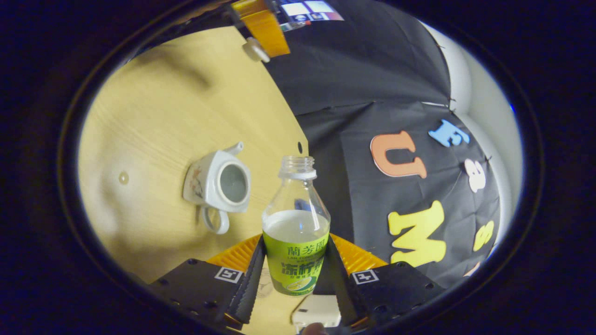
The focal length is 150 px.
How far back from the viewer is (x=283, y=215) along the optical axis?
0.11m

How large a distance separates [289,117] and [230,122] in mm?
460

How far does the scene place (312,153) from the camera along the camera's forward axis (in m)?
0.83

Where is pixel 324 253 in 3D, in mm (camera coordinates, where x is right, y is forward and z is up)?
(24, 121, -88)

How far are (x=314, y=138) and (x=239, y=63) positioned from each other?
68.0cm

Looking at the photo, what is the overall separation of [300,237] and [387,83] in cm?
101.5

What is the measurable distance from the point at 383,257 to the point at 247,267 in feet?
2.02

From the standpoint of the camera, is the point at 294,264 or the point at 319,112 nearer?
the point at 294,264

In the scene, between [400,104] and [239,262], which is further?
[400,104]

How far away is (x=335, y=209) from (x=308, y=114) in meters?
0.78

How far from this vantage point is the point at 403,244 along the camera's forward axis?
439 mm

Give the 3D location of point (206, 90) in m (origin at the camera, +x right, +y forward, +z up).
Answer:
(-0.170, 0.196, 0.168)

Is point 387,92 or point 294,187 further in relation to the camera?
point 387,92

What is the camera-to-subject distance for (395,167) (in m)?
0.65

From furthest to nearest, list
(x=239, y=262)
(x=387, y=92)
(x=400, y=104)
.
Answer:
1. (x=400, y=104)
2. (x=387, y=92)
3. (x=239, y=262)

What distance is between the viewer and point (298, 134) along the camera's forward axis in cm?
75.7

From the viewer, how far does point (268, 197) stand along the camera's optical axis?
37.0 centimetres

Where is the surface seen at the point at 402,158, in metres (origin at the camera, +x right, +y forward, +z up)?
(0.547, 0.663, 0.076)

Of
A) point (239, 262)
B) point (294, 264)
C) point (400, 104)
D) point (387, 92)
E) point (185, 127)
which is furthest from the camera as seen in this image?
point (400, 104)

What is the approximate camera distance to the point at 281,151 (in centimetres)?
50.3

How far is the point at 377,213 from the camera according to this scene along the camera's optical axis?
1.828 feet

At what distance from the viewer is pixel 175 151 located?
0.14 metres

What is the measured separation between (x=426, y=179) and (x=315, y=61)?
102.9 centimetres
